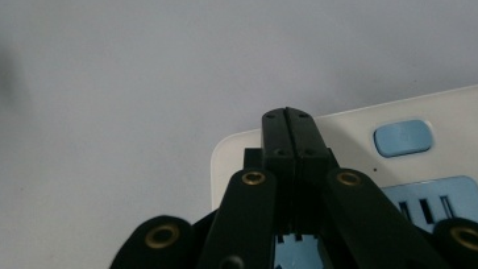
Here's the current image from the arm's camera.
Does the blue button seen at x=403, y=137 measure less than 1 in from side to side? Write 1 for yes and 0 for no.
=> 1
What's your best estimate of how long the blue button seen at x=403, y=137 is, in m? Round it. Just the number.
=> 0.02
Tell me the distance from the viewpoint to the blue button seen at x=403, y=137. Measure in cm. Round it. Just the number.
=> 10
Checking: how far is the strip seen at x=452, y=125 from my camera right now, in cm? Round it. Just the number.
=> 10
